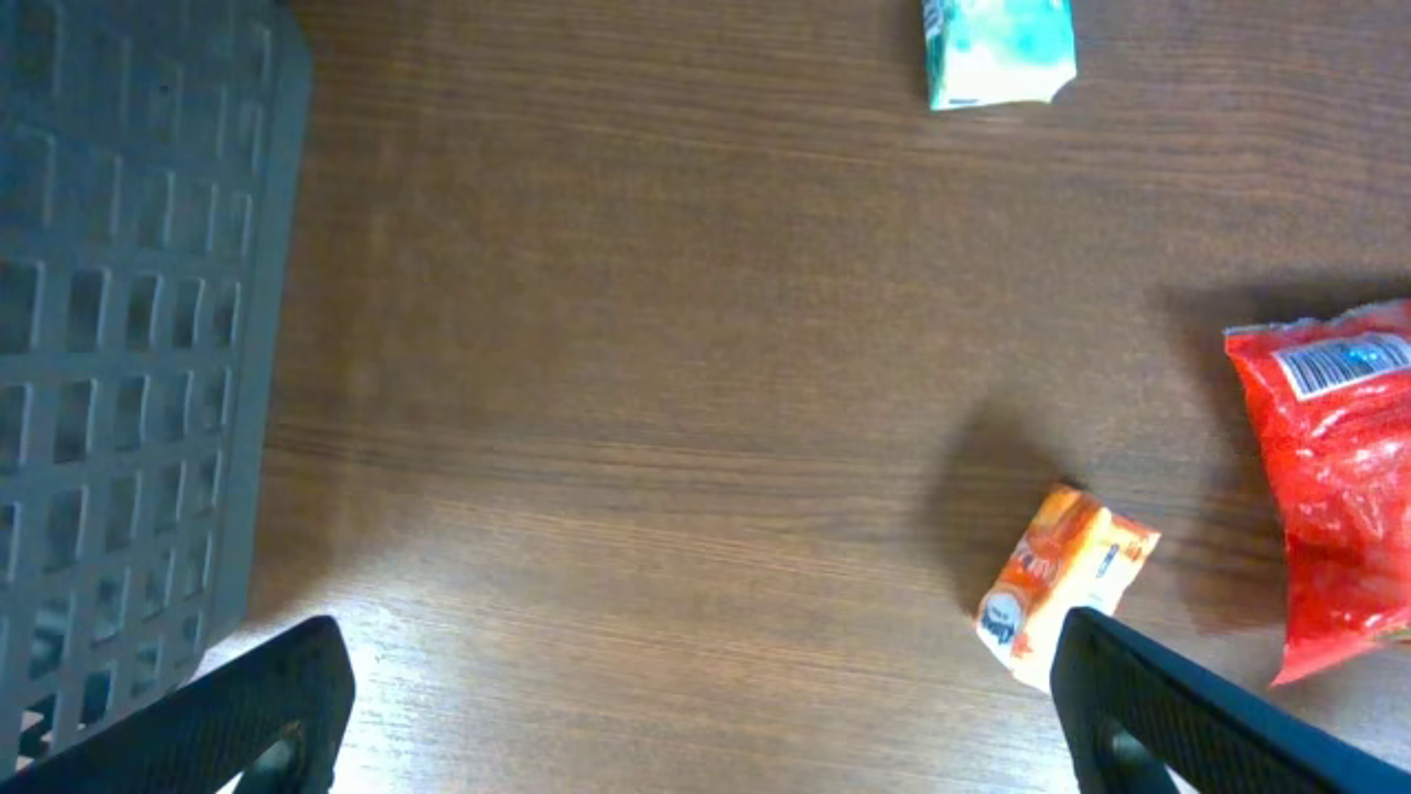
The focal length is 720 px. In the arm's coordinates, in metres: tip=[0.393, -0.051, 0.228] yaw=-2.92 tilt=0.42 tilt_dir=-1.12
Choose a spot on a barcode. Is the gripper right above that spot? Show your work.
Barcode: at (1330, 365)
Going straight down, the gripper lands at: (757, 448)
Error right in the picture: about 0.219 m
Error up in the picture: about 0.041 m
Picture right, in the arm's axes = (cos(yaw), sin(yaw)) = (cos(-2.92), sin(-2.92)) = (-0.976, -0.220)
Picture up, in the arm's axes = (-sin(yaw), cos(yaw)) = (0.220, -0.976)
Move = error right * picture right + error up * picture up = 0.219 * (-0.976, -0.220) + 0.041 * (0.220, -0.976) = (-0.205, -0.088) m
Target = tip + move = (0.393, -0.051) + (-0.205, -0.088) = (0.188, -0.139) m
Length of the move = sqrt((-0.205)^2 + (-0.088)^2) = 0.223 m
Lined up (within 0.02 m)? 0.223 >= 0.02, so no
